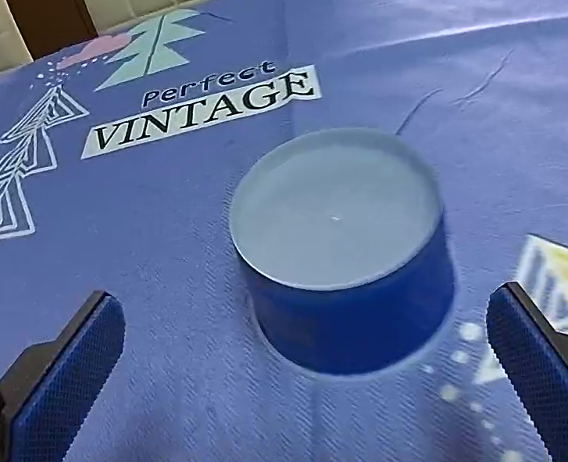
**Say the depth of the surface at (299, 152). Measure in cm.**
17.3 cm

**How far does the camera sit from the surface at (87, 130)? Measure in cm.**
33.3 cm

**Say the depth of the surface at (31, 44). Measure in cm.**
125.5 cm

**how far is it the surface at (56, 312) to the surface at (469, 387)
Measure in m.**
0.192 m

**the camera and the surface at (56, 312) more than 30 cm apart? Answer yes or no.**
no

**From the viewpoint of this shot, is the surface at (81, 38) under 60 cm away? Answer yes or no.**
no

